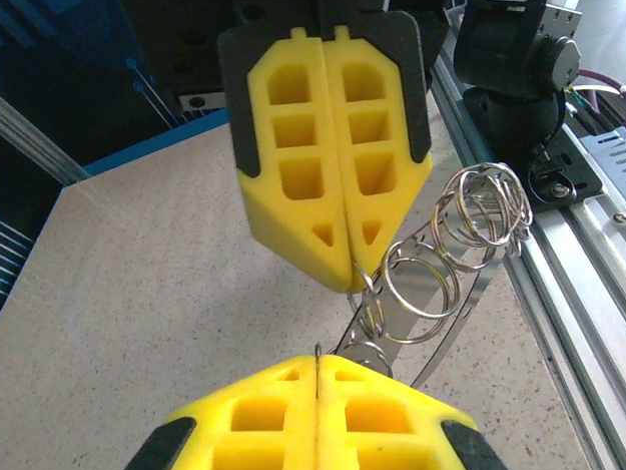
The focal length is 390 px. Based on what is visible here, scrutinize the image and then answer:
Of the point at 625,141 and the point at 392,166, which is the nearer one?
the point at 392,166

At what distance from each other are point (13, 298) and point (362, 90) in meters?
0.713

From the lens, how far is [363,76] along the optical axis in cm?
10.2

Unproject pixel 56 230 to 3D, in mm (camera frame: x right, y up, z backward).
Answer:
(-453, 7, -682)

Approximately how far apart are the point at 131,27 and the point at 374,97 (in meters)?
0.070

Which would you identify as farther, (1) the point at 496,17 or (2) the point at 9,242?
(2) the point at 9,242

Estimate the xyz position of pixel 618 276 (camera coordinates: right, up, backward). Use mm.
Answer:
(239, -32, -302)

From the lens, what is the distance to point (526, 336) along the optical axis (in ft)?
0.990

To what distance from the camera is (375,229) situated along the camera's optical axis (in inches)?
3.91

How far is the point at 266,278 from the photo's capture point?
436 millimetres

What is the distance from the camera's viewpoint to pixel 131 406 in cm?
40.4

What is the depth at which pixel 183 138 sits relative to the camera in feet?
2.351

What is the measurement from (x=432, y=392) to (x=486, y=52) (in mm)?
278

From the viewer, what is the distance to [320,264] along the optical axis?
3.88 inches

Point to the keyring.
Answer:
(445, 258)

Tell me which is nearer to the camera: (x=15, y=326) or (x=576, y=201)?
(x=576, y=201)

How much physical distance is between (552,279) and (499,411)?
0.388 ft

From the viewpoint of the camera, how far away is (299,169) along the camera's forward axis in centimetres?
9.8
